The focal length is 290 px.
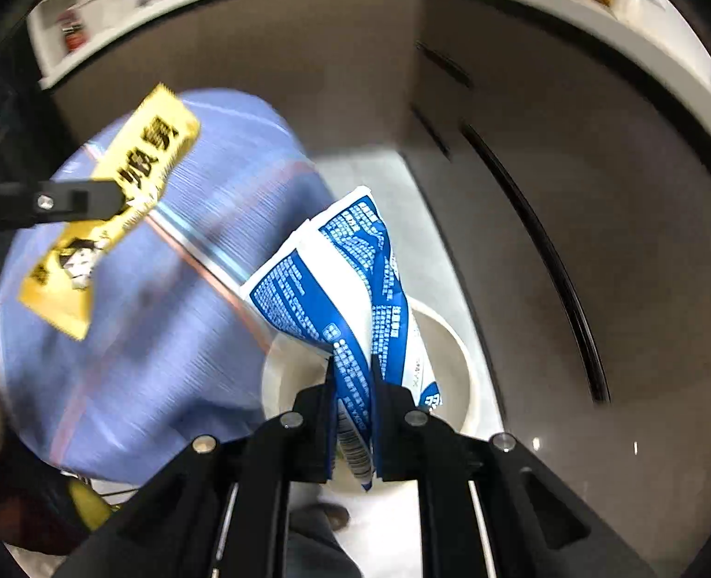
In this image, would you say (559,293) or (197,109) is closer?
(197,109)

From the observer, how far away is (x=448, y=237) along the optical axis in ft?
2.736

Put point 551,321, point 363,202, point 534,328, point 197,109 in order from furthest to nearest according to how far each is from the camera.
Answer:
point 534,328 → point 551,321 → point 197,109 → point 363,202

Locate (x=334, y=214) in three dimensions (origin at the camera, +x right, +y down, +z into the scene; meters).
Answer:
(-0.010, -0.036, 0.135)

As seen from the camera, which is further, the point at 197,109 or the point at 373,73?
the point at 373,73

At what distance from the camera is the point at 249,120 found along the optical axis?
28.1cm

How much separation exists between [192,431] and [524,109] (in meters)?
0.625

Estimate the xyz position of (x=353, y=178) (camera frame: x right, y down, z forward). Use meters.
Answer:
(-0.006, -0.407, 1.005)

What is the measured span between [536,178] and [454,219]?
36.6 cm

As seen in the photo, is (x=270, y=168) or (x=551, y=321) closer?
(x=270, y=168)

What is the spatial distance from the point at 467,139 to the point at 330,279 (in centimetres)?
65.3

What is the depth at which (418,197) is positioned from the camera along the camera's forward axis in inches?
38.13

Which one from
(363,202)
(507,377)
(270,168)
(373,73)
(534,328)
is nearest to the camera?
(363,202)

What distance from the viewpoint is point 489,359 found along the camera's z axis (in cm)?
68.0

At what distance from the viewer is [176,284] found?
0.185 m

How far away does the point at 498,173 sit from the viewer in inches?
19.98

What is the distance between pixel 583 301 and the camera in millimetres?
342

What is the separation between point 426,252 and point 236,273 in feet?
2.467

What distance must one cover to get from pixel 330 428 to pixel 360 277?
2.54 inches

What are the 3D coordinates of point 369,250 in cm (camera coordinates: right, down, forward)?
(0.6, -1.8, 13.0)

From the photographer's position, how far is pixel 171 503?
0.041 metres

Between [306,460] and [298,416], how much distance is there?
15 mm

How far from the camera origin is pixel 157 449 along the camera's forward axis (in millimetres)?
144
